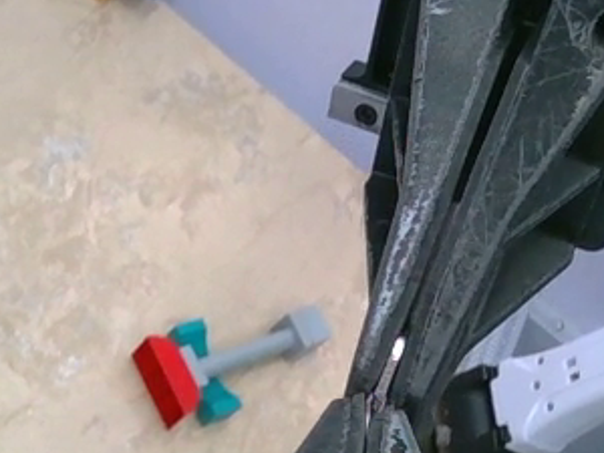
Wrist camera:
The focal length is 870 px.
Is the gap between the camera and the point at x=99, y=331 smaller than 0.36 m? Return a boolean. false
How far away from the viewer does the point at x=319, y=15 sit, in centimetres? approx. 84.2 cm
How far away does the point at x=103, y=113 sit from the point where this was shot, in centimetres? approx. 76.4 cm
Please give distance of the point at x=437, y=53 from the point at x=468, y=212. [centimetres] approx. 3.1 cm
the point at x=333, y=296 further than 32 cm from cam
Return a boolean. true
